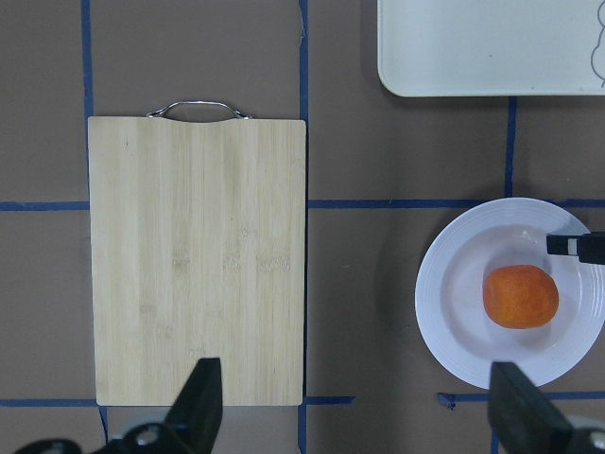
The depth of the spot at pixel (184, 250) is 51.0 centimeters.
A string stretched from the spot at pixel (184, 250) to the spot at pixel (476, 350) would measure 36.7 centimeters.
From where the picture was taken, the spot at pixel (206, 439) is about 13.0 centimeters away.
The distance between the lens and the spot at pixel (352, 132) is 50.9 centimeters.
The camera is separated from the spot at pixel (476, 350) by 52.4 centimeters.
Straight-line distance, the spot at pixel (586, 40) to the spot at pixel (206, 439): 58.1 centimeters.
